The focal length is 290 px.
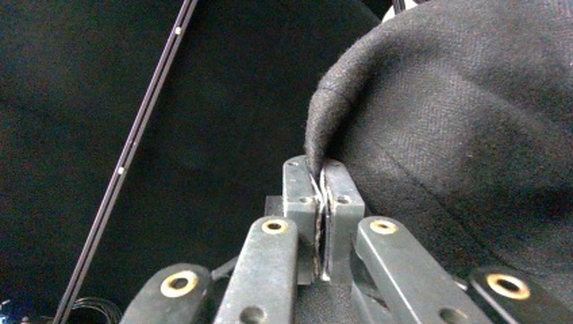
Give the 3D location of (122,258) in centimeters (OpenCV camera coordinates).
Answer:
(-63.7, 37.5, 113.9)

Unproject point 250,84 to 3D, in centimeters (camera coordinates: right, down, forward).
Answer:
(-13.4, -30.5, 113.8)

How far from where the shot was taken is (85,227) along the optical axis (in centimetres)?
105.7

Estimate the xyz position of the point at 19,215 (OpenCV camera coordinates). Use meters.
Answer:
(-0.897, 0.178, 0.983)

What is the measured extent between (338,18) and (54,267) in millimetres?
1451

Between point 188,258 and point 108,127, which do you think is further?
point 188,258

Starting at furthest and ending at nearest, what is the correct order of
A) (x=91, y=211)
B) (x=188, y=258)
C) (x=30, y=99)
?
(x=188, y=258), (x=91, y=211), (x=30, y=99)

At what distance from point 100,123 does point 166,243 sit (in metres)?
0.524

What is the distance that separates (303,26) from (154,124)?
684 mm

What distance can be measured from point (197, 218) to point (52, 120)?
59.8 cm

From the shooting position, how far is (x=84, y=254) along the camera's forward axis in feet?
3.356

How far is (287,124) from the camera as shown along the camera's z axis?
4.038 ft

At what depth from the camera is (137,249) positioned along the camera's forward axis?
3.773ft

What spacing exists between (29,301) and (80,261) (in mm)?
273

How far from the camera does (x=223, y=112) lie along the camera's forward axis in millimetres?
1129

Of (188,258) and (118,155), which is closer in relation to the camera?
(118,155)

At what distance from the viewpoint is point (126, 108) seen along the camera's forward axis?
100.1cm

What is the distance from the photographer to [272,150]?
1.237 metres

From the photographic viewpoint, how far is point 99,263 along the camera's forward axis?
1114mm

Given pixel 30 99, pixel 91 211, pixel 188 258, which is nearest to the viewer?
pixel 30 99

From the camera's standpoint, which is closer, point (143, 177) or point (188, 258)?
point (143, 177)

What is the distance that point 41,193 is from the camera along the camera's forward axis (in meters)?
0.986

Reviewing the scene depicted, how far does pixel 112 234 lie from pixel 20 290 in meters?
0.359
